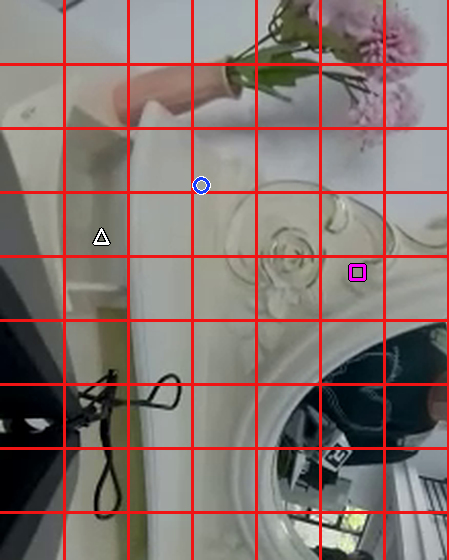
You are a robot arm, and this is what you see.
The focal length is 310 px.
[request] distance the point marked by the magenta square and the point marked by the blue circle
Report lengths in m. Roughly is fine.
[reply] That's roughly 0.19m.
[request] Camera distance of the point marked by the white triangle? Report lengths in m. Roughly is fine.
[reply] Around 0.32m.
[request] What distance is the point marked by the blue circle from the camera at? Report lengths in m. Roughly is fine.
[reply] About 0.36m from the camera.
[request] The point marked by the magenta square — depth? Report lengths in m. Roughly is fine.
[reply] The point marked by the magenta square sits about 0.32m away.
